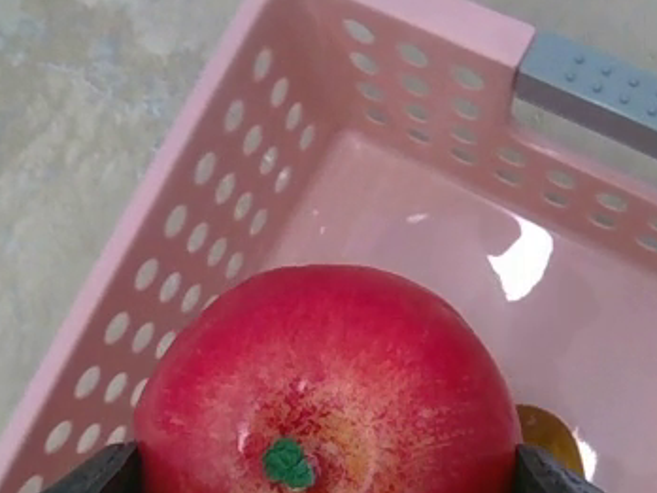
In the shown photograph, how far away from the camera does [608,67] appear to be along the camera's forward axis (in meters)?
0.179

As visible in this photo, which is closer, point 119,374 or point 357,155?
point 119,374

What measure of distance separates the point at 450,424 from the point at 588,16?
0.635ft

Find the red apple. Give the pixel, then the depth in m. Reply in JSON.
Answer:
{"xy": [327, 465], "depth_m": 0.113}

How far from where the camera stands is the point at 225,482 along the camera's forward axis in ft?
0.378

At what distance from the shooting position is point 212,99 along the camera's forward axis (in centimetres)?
19.5

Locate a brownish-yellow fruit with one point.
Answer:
[557, 435]

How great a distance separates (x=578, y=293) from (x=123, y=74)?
170 millimetres

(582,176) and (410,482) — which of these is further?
(582,176)

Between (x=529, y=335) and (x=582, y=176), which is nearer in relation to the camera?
(x=582, y=176)

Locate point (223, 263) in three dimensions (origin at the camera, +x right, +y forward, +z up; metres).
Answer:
(-0.030, 0.234, -0.005)

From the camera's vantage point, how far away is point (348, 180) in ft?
0.876

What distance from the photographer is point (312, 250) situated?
26.4 cm

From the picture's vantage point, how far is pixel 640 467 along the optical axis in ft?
0.766

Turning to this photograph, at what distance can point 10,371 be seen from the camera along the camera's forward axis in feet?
0.899

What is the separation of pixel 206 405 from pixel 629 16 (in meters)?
0.211

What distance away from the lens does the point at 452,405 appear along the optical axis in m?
0.121

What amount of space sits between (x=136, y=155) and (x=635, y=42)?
0.550 feet

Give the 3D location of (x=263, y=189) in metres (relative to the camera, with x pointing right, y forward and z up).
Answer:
(-0.019, 0.237, 0.016)
